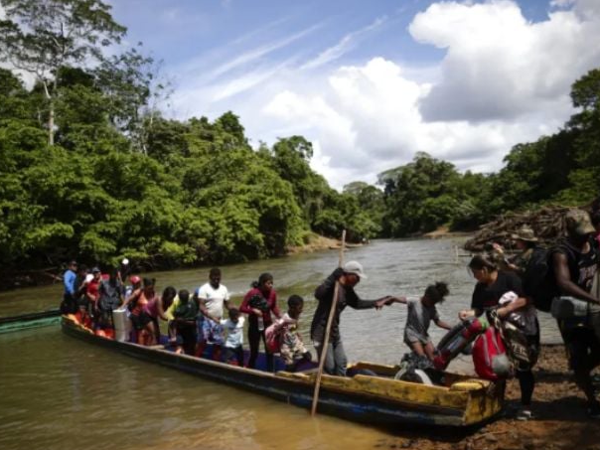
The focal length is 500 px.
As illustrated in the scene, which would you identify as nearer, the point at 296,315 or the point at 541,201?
the point at 296,315

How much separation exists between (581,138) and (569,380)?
121 ft

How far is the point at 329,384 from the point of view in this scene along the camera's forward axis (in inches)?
249

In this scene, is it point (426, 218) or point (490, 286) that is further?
point (426, 218)

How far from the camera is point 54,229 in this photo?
25.6m

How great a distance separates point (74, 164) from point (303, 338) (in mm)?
21689

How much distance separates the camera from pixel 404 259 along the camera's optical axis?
32246 mm

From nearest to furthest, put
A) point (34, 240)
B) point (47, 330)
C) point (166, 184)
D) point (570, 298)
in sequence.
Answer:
1. point (570, 298)
2. point (47, 330)
3. point (34, 240)
4. point (166, 184)

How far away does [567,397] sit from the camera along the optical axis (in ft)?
18.2

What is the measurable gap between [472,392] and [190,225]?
98.5 ft

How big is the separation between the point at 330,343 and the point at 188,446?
218 centimetres

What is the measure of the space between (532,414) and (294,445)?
2.54 meters

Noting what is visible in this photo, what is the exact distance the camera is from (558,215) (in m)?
24.8

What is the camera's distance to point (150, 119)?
41.7 m

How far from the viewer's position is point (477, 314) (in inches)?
215

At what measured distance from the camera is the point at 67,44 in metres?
35.1

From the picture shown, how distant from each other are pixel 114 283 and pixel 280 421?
6.97m

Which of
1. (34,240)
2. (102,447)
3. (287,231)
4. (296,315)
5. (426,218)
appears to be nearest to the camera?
(102,447)

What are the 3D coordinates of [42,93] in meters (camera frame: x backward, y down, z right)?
(-35.57, -9.71, -19.11)

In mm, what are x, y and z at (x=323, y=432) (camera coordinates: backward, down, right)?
(-5952, 2461, 267)

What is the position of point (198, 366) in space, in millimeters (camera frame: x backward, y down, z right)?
(-8508, 2434, -1766)

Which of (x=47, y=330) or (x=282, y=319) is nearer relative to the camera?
(x=282, y=319)

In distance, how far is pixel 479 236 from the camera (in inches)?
1213
